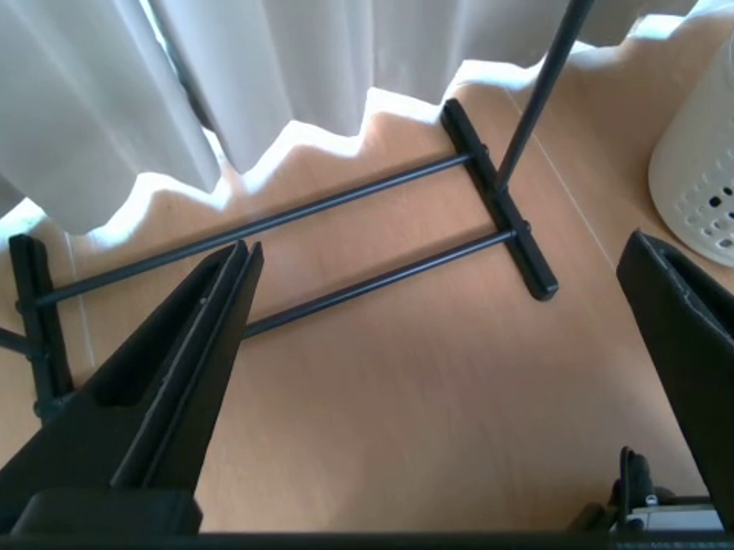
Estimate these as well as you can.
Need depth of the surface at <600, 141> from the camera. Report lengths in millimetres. Depth: 927 millimetres.
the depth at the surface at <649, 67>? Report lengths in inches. About 39.4 inches from the camera.
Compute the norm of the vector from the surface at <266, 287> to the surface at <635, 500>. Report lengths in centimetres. My estimate is 58.6 centimetres.
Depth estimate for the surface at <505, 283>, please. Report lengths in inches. Close to 32.3 inches.
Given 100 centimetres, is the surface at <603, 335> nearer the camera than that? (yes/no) Yes.
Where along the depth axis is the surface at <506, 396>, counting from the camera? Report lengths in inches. Around 29.7 inches.
